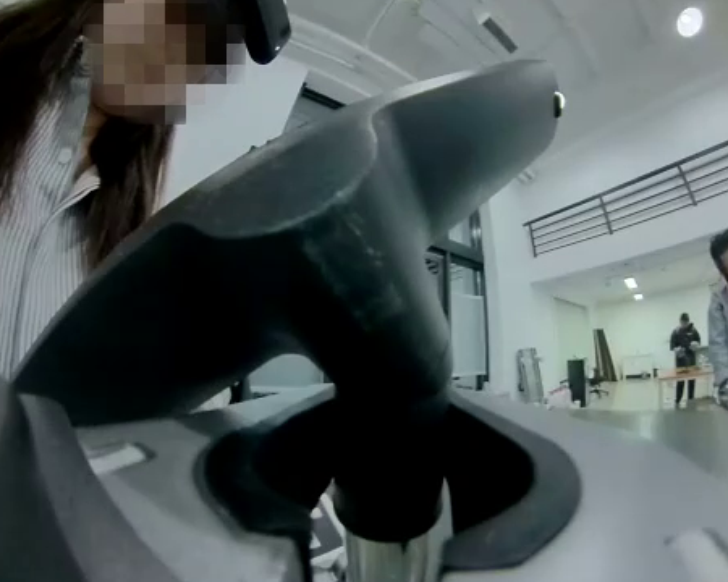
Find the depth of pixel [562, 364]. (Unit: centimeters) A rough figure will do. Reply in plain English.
Pixel [562, 364] has a depth from the camera of 437 centimeters.
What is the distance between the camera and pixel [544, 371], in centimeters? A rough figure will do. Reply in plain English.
The camera sees pixel [544, 371] at a depth of 394 centimeters.
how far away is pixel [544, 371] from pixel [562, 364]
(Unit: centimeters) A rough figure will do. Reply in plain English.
As the crow flies, pixel [562, 364] to pixel [544, 371] is 101 centimeters.
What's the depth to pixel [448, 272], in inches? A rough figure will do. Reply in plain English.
Relative to the camera, pixel [448, 272] sits at a depth of 134 inches.
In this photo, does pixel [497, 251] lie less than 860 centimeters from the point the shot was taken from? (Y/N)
Y
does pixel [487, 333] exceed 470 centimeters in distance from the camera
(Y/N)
N
